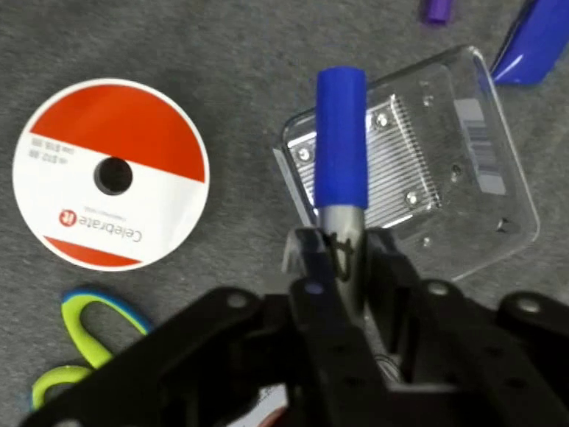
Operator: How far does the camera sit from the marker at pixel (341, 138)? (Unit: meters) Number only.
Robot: 0.173
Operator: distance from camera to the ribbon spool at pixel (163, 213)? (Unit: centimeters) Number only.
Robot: 27.8
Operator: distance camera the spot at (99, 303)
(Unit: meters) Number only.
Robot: 0.299
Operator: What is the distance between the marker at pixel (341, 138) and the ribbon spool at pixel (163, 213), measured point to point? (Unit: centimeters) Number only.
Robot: 13.5
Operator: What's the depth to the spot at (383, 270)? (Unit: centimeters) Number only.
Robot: 14.6
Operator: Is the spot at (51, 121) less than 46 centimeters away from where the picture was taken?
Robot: Yes
